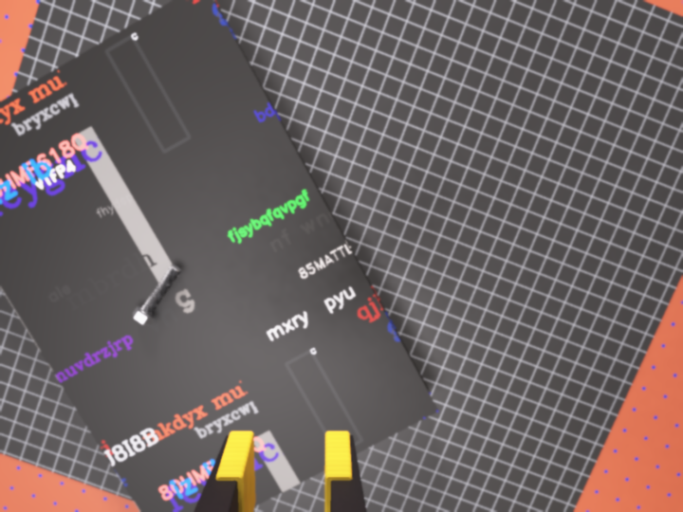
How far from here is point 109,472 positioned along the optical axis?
1.103 ft

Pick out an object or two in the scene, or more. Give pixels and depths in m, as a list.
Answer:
- bolt [156, 297]: 0.289 m
- book [242, 240]: 0.293 m

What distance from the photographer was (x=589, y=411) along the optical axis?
1.083ft

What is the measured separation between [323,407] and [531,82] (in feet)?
0.68

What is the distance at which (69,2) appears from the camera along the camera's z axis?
306 mm

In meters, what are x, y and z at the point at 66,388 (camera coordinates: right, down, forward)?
(-0.145, 0.070, 0.302)

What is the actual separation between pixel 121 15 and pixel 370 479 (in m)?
0.29

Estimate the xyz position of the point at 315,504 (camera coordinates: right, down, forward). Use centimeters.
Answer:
(-1.5, 14.6, 33.8)

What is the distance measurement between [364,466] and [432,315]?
98mm

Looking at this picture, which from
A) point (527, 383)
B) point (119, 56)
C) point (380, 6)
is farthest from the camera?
point (527, 383)

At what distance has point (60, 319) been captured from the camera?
0.30 meters

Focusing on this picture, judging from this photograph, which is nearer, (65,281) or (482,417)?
(65,281)

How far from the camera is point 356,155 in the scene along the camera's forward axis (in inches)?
12.37

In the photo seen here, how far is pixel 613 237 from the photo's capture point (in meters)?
0.32

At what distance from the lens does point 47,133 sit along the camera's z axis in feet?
0.94

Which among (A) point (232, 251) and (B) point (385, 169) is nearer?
(A) point (232, 251)

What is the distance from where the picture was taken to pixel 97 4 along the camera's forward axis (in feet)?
1.00

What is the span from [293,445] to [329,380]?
4.0cm
